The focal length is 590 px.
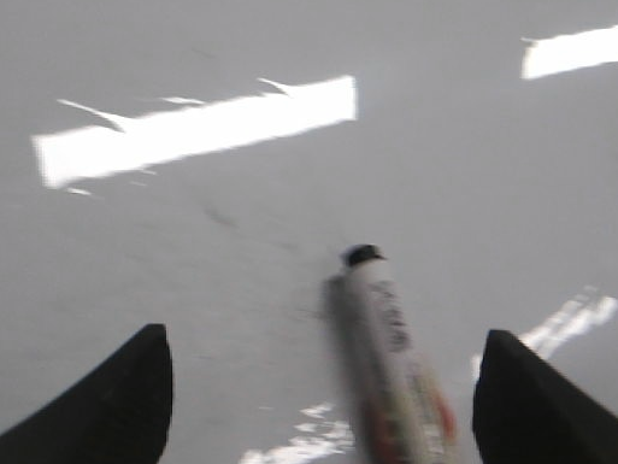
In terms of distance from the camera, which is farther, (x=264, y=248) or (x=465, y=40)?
(x=465, y=40)

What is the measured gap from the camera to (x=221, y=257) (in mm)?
219

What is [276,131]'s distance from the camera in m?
0.240

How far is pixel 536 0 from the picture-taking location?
1.022ft

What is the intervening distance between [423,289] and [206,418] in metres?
0.097

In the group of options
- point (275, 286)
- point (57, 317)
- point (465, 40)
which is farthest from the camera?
point (465, 40)

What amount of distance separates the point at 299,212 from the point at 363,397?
0.073 m

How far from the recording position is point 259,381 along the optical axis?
21.2 centimetres

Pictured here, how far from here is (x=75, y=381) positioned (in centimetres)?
19.4

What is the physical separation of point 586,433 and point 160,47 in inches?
8.15

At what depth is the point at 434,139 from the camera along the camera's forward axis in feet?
0.867

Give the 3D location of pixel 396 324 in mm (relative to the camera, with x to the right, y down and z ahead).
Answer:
(33, 35, 223)

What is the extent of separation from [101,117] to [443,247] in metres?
0.145

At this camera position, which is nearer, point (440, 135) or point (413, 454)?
point (413, 454)

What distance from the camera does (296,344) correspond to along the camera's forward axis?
219mm

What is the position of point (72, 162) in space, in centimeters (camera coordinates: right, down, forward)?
(-8.3, -2.5, 21.1)

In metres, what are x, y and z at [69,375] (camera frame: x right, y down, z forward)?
(-0.075, 0.045, 0.194)

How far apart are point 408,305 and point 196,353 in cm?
8.5

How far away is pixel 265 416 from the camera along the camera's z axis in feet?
0.687

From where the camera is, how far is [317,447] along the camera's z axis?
0.696ft

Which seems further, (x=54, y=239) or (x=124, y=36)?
(x=124, y=36)

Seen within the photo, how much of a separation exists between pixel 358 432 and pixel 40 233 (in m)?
0.130

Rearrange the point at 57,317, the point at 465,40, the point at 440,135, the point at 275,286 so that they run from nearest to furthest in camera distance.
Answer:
the point at 57,317 < the point at 275,286 < the point at 440,135 < the point at 465,40
